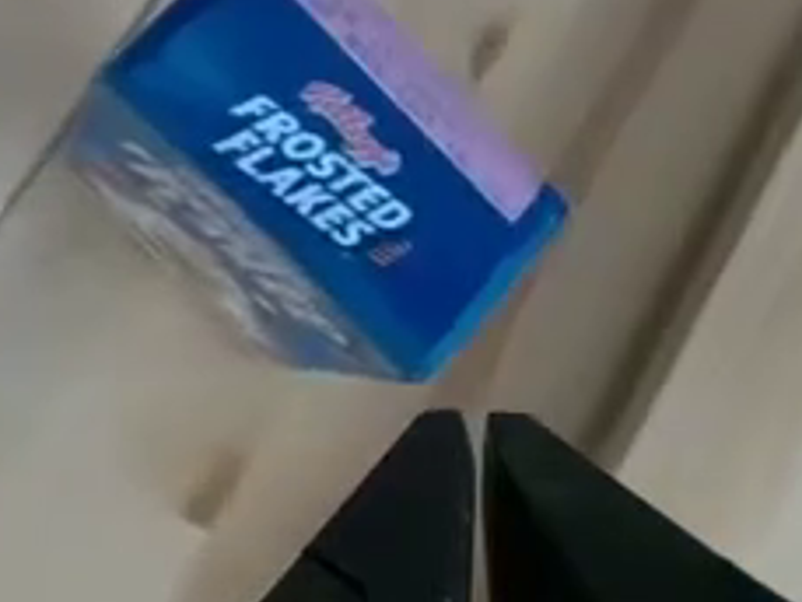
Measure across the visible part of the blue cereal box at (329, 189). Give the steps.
Real size ≈ 7.0 cm
Endpoints: (158, 18), (470, 330)
Size in the image = sqrt((470 - 158)^2 + (330 - 18)^2) = 441 px
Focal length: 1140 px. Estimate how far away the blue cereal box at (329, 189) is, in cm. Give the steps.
Distance from the camera = focal length * real size / size in the image = 1140 * 7.0 / 441 = 18.1 cm
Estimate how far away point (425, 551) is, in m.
0.075
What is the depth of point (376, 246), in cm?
18.2
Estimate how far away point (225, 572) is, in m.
0.295
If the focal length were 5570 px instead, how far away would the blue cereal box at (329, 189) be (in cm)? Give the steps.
Distance from the camera = focal length * real size / size in the image = 5570 * 7.0 / 441 = 88.4 cm
